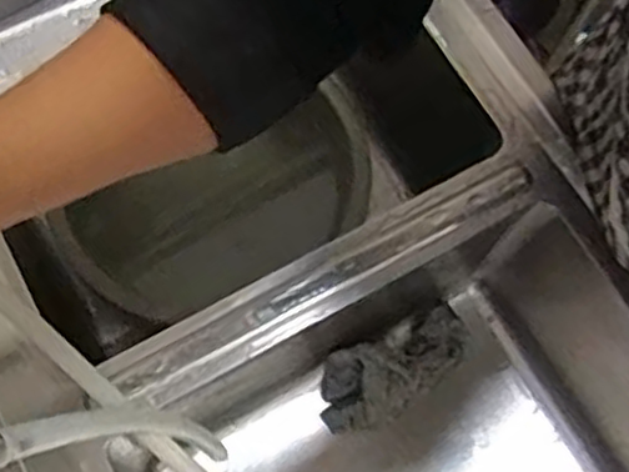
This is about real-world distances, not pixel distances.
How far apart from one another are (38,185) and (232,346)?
285 millimetres

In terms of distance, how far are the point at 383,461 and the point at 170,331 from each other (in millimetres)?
326

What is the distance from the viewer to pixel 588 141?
2.120ft

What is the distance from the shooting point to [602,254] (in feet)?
2.172

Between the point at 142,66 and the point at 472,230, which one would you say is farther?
the point at 472,230

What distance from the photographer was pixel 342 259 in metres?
0.659

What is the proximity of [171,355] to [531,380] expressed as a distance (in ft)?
1.391

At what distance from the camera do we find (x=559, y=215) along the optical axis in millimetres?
677

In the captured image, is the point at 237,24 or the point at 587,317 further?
the point at 587,317

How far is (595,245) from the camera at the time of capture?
0.666m

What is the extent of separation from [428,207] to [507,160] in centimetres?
8.0

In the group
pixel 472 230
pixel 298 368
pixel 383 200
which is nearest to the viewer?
pixel 472 230

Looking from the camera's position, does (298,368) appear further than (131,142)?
Yes

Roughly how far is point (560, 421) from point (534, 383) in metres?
0.045

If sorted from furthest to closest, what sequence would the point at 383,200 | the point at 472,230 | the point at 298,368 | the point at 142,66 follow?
the point at 383,200, the point at 298,368, the point at 472,230, the point at 142,66

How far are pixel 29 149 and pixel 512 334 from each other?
2.060 ft

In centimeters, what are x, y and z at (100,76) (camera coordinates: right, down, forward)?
(-10.0, -7.5, 37.9)

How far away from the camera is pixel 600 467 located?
836mm

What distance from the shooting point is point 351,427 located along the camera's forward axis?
84.9 centimetres

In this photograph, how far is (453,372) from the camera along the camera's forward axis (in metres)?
0.867

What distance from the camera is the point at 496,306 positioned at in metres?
0.882

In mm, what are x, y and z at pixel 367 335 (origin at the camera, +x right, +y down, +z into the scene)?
(55, 103, 853)

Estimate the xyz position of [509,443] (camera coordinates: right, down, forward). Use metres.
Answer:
(0.204, 0.218, 0.865)
